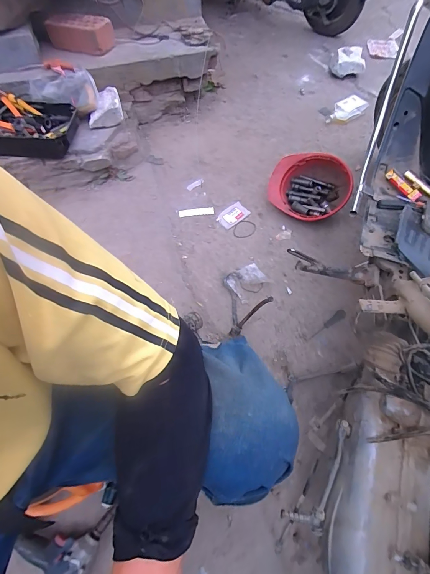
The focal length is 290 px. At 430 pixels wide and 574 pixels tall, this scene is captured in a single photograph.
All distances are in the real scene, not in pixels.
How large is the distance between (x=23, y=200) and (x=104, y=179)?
1054 millimetres

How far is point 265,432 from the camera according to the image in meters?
0.296

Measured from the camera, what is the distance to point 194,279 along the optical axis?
949 millimetres

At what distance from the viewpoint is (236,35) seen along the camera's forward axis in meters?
1.740

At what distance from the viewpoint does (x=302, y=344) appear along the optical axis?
0.846 metres

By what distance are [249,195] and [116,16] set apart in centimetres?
84.9

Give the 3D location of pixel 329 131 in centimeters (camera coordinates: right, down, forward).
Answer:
(51.1, -69.8, 127.1)

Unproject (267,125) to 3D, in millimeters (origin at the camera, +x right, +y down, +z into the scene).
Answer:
(238, -731, 1294)

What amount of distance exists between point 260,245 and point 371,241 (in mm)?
422

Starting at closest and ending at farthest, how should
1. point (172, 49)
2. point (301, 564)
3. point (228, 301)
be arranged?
point (301, 564) → point (228, 301) → point (172, 49)

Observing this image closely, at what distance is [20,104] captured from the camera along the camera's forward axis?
0.981 m

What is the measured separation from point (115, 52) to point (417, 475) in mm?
1498

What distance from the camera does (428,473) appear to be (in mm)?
430

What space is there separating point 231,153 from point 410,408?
3.575 ft

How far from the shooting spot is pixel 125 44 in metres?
1.100

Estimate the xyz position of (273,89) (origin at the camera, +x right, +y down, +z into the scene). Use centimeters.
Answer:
(29.4, -99.4, 143.6)

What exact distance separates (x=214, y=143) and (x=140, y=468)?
4.071 ft

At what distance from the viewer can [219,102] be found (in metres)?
1.366

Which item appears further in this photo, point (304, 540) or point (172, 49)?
point (172, 49)

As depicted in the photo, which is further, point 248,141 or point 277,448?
point 248,141

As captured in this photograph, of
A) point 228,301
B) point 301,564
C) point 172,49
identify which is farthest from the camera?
point 172,49

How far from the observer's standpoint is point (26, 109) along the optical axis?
98.4 centimetres

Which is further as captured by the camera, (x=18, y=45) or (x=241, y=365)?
(x=18, y=45)
